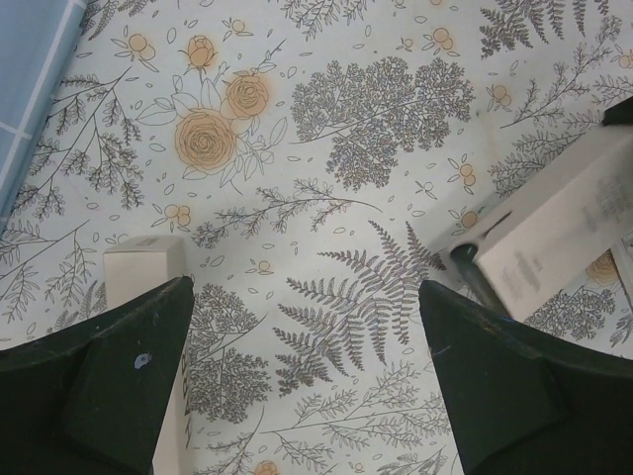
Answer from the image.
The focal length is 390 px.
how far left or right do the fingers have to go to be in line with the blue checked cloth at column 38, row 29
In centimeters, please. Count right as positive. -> -15.6
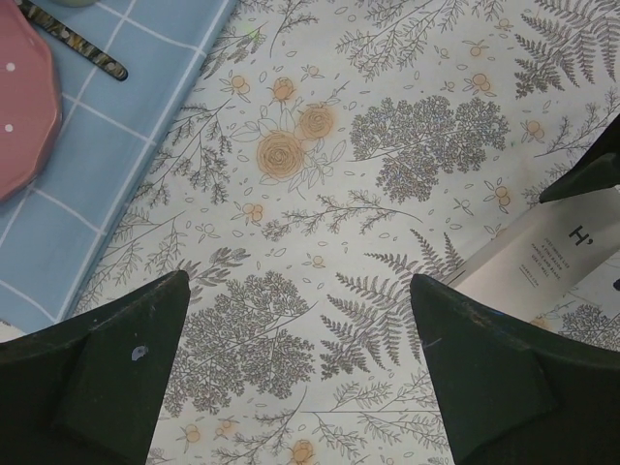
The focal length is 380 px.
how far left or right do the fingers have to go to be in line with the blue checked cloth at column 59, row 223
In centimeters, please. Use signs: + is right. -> -20.2
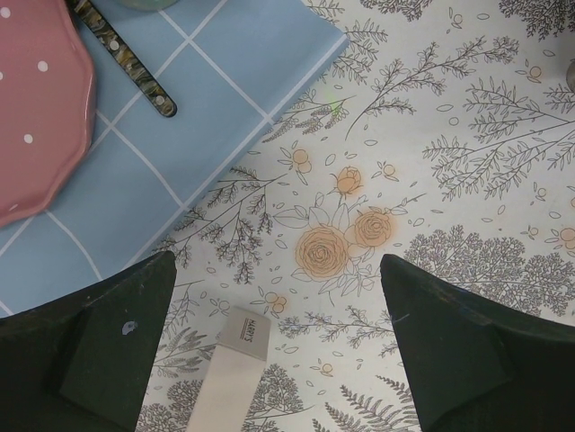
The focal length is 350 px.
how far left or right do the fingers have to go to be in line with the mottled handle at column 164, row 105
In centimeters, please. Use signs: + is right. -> -7.9
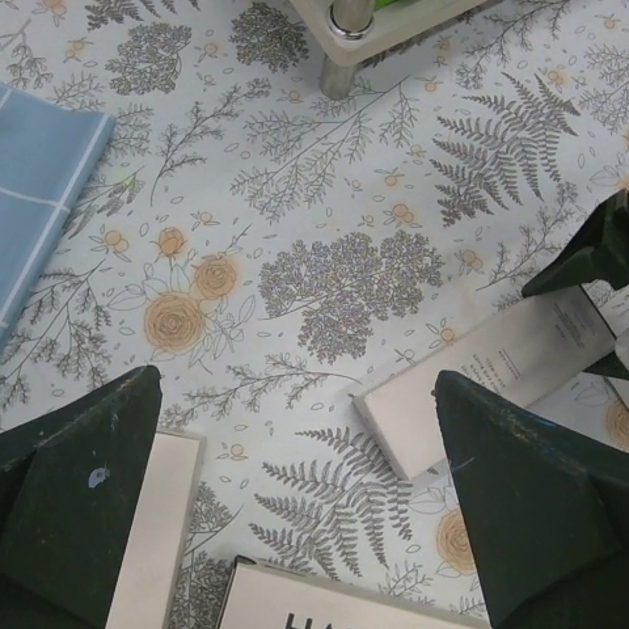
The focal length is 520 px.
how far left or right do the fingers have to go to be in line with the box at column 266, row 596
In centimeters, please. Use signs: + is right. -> -1.8
